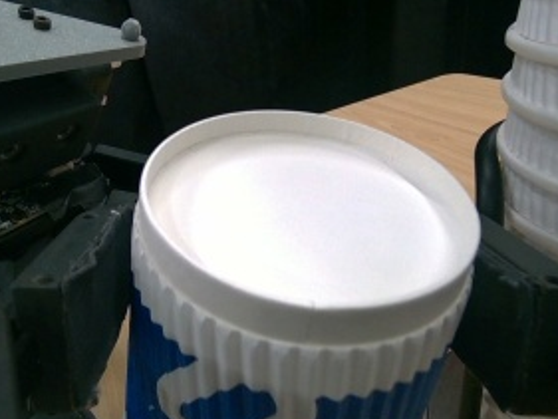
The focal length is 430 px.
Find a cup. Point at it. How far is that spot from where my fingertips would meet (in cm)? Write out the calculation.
Where the fingertips would meet: at (271, 229), depth ≈ 11.2 cm
Cup: at (306, 231), depth ≈ 6.6 cm
Ahead = object depth - fingertip depth = 6.6 - 11.2 = -4.6 cm
Right of the fingertips ≈ 0.2 cm
Down from the fingertips ≈ -0.2 cm
Total distance = sqrt(ahead^2 + right^2 + down^2) = sqrt((-4.6)^2 + 0.2^2 + (-0.2)^2) = 4.6 cm
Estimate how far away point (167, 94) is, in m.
1.22
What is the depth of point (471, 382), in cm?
13.2
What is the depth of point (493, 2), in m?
1.28
